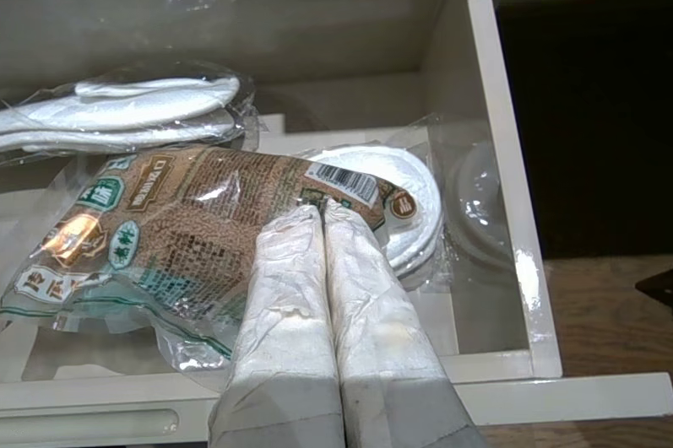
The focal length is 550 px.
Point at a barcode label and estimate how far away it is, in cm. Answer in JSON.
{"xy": [355, 183], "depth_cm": 37.0}
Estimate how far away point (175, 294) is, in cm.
36.0
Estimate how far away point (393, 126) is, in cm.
48.3
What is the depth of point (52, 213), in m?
0.494
